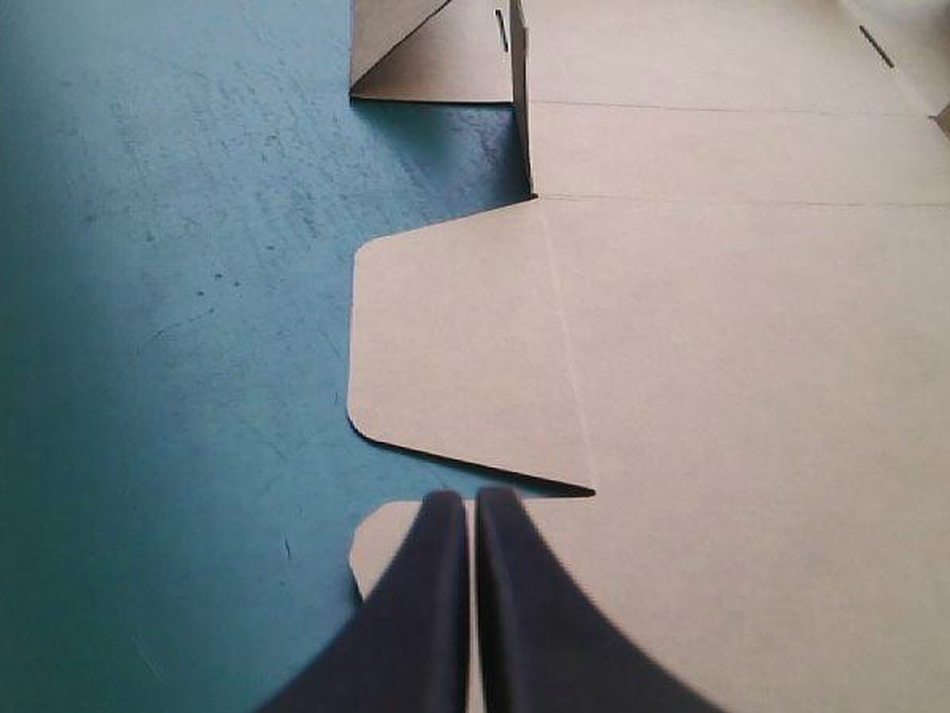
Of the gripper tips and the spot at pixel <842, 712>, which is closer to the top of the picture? the gripper tips
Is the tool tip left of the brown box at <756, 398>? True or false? true
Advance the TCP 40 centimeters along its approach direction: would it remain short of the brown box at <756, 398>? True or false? false
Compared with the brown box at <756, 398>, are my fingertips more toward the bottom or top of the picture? bottom
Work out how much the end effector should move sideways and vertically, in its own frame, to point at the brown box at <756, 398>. right by 12.9 centimeters and down by 7.5 centimeters
